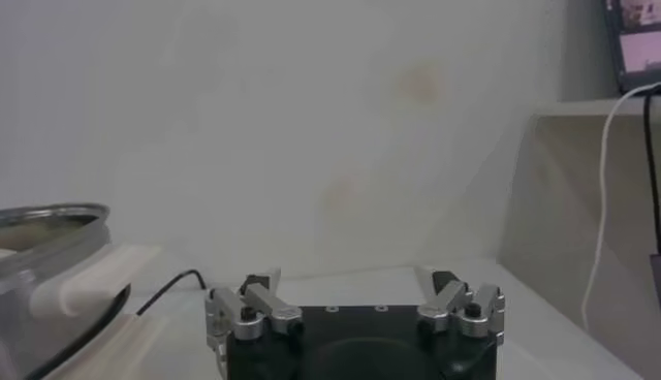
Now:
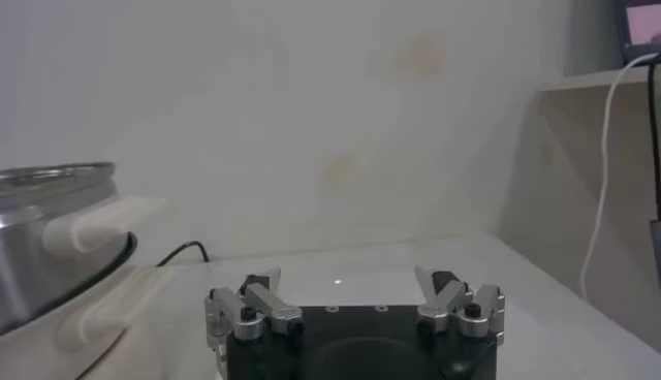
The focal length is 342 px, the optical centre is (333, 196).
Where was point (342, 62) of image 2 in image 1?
[339, 90]
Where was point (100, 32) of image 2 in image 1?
[98, 63]
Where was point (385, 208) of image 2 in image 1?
[384, 234]
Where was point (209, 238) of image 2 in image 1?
[205, 264]
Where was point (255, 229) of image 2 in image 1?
[253, 256]
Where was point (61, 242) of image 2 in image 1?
[49, 307]
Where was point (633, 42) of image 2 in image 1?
[627, 70]
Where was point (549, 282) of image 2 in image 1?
[550, 314]
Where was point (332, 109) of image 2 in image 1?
[329, 137]
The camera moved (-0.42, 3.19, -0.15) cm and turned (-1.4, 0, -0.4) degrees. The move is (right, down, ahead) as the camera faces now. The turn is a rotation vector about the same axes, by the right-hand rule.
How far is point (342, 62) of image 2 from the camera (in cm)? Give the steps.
In image 1: (339, 90)
Lens distortion: small
With the camera's turn undone = (339, 90) rotated by (1.4, 0, 0.4) degrees = (340, 81)
Shift in y = 81 - 62 = 19 px
Pixels from centre = 81 - 196 = -115 px
Depth = (focal length × move down - pixels from centre × move ahead) / shift = (342 × 3.19 - (-115) × (-0.15)) / 19 = (1090.98 - 17.25) / 19 = 1073.73 / 19 = 56.5 cm
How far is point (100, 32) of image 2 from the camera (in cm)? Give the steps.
In image 1: (98, 63)
Lens distortion: small
With the camera's turn undone = (98, 63) rotated by (1.4, 0, 0.4) degrees = (97, 52)
Shift in y = 52 - 32 = 20 px
Pixels from centre = 52 - 196 = -144 px
Depth = (focal length × move down - pixels from centre × move ahead) / shift = (342 × 3.19 - (-144) × (-0.15)) / 20 = (1090.98 - 21.6) / 20 = 1069.38 / 20 = 53.5 cm
